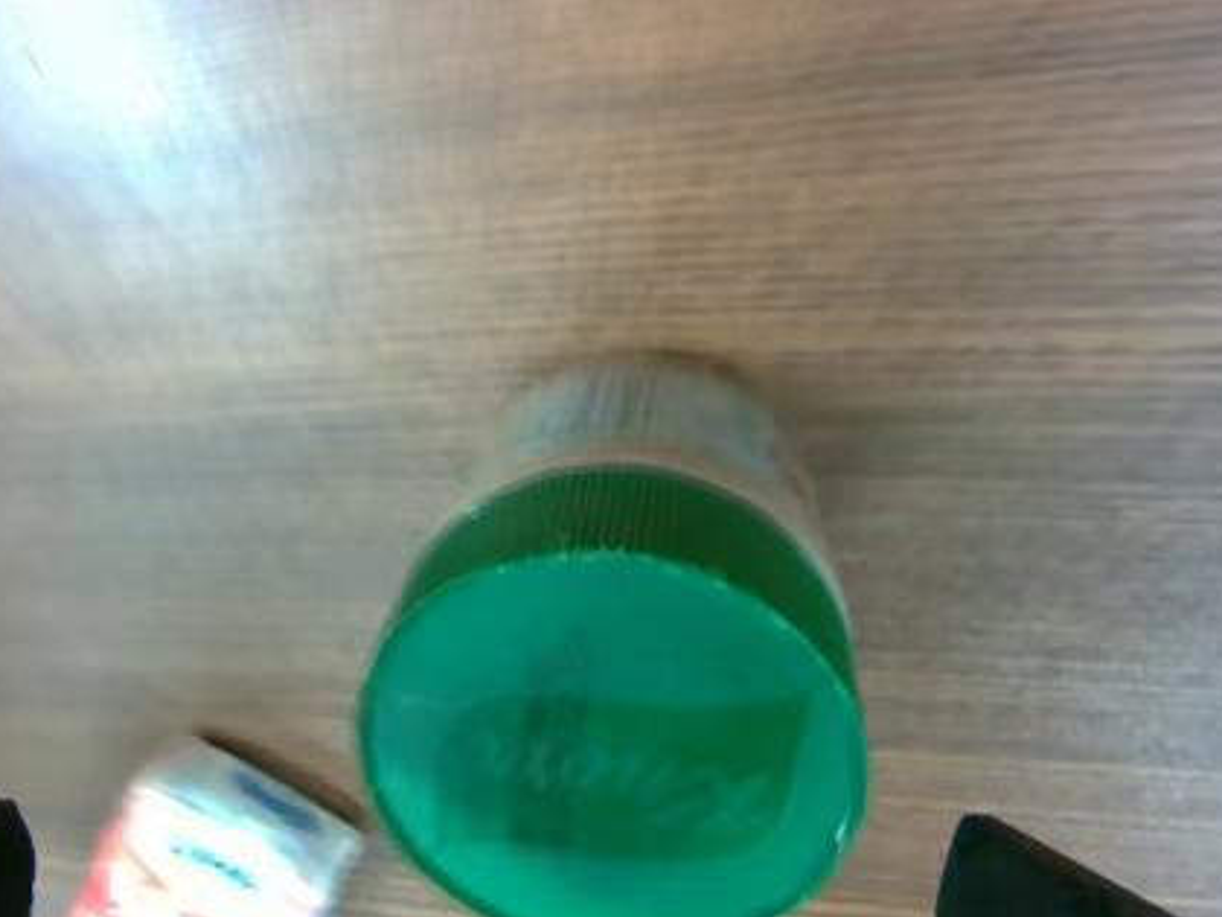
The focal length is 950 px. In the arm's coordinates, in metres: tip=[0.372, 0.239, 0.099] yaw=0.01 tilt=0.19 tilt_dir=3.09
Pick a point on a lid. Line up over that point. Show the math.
Lid: pixel (615, 743)
Where the gripper would land: (525, 706)
Offset right in the picture ≈ 0.011 m
Offset up in the picture ≈ -0.004 m
Picture right, in the arm's axes = (cos(yaw), sin(yaw)) = (cos(0.01), sin(0.01)) = (1.000, 0.010)
Picture up, in the arm's axes = (-sin(yaw), cos(yaw)) = (-0.010, 1.000)
Move = offset right · picture right + offset up · picture up = 0.011 · (1.000, 0.010) + (-0.004) · (-0.010, 1.000) = (0.011, -0.004) m
Goal = tip + move = (0.372, 0.239) + (0.011, -0.004) = (0.383, 0.235) m
Length of the move = √(0.011² + (-0.004)²) = 0.012 m
Lined up before moving (within 0.02 m)? 0.012 < 0.02, so yes
